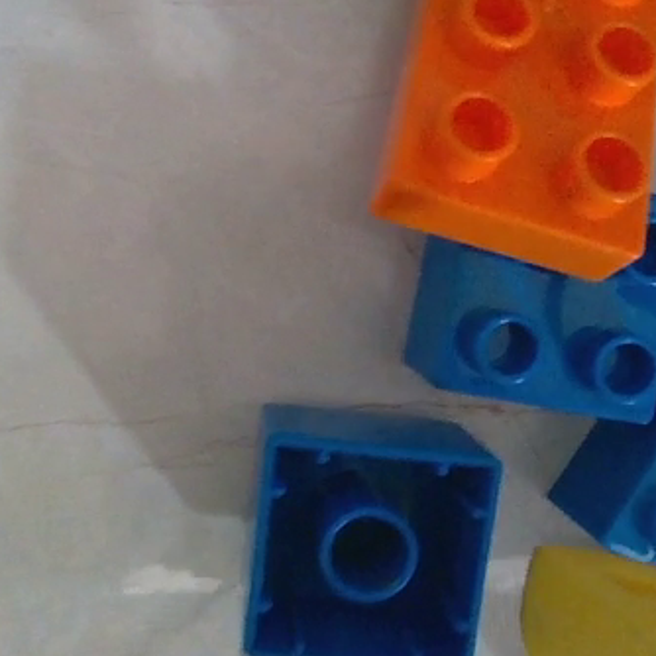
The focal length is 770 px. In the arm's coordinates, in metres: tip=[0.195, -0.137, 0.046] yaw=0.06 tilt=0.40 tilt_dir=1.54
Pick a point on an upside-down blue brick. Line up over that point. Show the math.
Upside-down blue brick: at (370, 537)
Where the gripper would land: (235, 501)
Offset right in the picture ≈ 0.020 m
Offset up in the picture ≈ -0.001 m
Picture right, in the arm's axes = (cos(yaw), sin(yaw)) = (cos(0.06), sin(0.06)) = (0.998, 0.060)
Picture up, in the arm's axes = (-sin(yaw), cos(yaw)) = (-0.060, 0.998)
Move = offset right * picture right + offset up * picture up = 0.020 * (0.998, 0.060) + (-0.001) * (-0.060, 0.998) = (0.020, 0.000) m
New position = tip + move = (0.195, -0.137) + (0.020, 0.000) = (0.215, -0.137) m
Distance to move = sqrt(0.020^2 + 0.000^2) = 0.02000 m
Lined up already (within 0.02 m)? 0.02000 >= 0.02, so no
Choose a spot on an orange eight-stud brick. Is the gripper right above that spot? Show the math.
Orange eight-stud brick: at (529, 40)
Where the gripper would land: (235, 501)
Offset right in the picture ≈ 0.035 m
Offset up in the picture ≈ 0.065 m
Picture right, in the arm's axes = (cos(yaw), sin(yaw)) = (cos(0.06), sin(0.06)) = (0.998, 0.060)
Picture up, in the arm's axes = (-sin(yaw), cos(yaw)) = (-0.060, 0.998)
Move = offset right * picture right + offset up * picture up = 0.035 * (0.998, 0.060) + 0.065 * (-0.060, 0.998) = (0.031, 0.067) m
New position = tip + move = (0.195, -0.137) + (0.031, 0.067) = (0.226, -0.070) m
Distance to move = sqrt(0.031^2 + 0.067^2) = 0.074 m
Lined up (within 0.02 m)? 0.074 >= 0.02, so no
